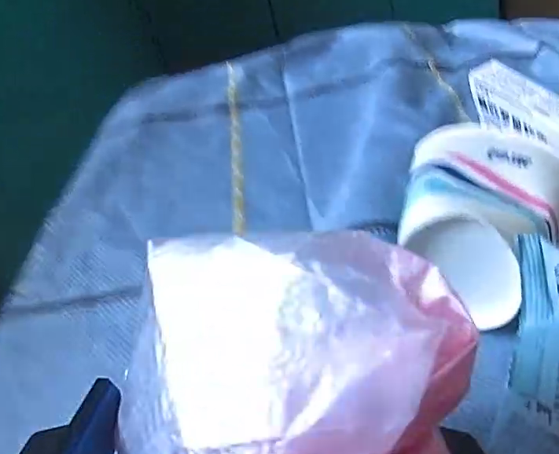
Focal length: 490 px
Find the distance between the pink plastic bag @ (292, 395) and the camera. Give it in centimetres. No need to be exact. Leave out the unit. 7
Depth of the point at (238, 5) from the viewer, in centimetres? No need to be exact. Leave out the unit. 155
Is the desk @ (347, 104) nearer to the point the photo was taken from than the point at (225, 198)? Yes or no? no
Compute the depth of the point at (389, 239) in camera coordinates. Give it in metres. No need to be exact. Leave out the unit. 0.21
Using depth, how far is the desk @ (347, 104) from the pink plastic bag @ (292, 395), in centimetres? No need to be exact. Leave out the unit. 27
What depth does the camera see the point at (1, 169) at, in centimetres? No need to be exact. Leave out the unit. 69
